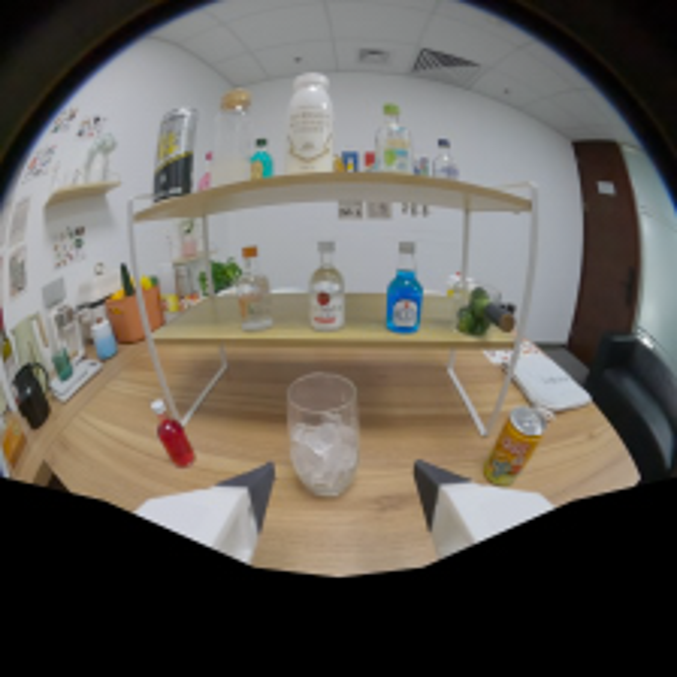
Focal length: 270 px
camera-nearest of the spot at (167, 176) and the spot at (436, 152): The spot at (167, 176)
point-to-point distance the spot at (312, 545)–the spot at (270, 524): 5.2 cm
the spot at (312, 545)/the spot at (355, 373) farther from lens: The spot at (355, 373)
